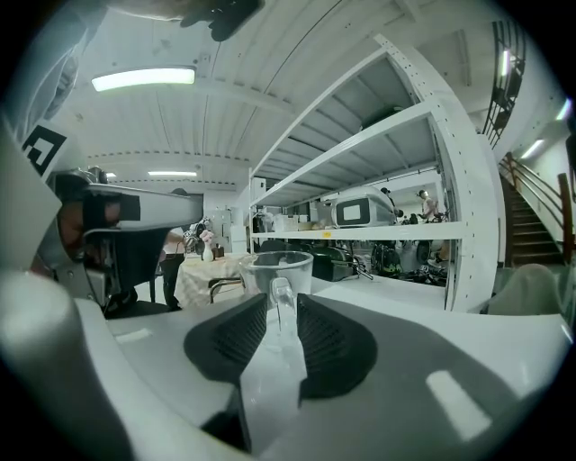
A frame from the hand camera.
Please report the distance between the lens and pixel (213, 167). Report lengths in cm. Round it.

325 cm.

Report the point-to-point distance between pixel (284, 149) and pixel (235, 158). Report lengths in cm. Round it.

231 cm.

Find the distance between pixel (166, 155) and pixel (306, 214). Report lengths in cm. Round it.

514 cm.

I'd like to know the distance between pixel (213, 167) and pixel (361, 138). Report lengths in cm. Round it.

380 cm.

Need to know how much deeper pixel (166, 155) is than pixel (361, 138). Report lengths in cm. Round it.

176 cm.

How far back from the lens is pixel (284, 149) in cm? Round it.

120 cm.

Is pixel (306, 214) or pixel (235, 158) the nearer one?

Pixel (235, 158).

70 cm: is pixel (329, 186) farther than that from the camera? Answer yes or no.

Yes.

